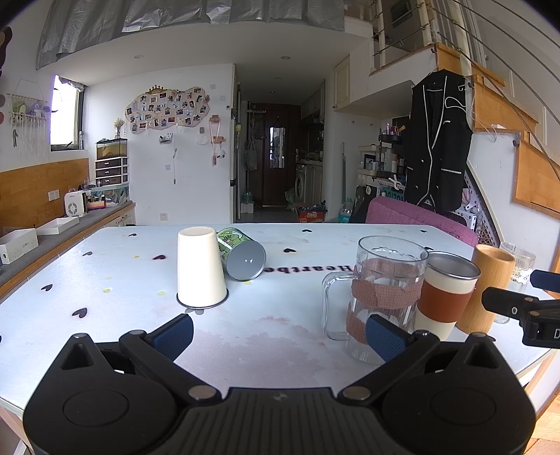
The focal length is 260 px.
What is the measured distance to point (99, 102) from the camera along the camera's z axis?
77.36 inches

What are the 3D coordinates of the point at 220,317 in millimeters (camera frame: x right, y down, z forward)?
(-80, 85, 345)

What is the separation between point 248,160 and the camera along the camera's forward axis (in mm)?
4138

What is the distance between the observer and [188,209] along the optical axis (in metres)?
2.59

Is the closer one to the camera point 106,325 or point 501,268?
point 501,268

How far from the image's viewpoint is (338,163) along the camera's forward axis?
2491 millimetres

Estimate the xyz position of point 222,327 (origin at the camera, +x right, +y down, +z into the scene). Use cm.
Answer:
(-7.4, 9.3, 32.4)

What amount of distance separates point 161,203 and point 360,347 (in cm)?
269.1

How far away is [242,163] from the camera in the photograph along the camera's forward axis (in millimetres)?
4013

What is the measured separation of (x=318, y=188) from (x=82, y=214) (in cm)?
271.6

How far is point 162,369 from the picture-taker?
0.07 metres

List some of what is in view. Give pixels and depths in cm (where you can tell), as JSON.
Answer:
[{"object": "cream cup", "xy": [200, 267], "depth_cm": 34.6}, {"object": "pink chair", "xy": [420, 221]}, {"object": "green patterned cup", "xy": [240, 258], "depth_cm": 42.9}, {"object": "white table", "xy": [105, 280], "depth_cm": 41.5}, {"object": "counter", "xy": [56, 241], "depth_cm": 120.8}]

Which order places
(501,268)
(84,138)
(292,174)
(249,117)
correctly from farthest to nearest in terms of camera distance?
(292,174) → (249,117) → (84,138) → (501,268)

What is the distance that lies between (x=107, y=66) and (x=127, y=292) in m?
2.53

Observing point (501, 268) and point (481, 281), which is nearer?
point (501, 268)

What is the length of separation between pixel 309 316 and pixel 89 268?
46.0 cm

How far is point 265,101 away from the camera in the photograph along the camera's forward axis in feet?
12.75

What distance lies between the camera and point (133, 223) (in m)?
2.49
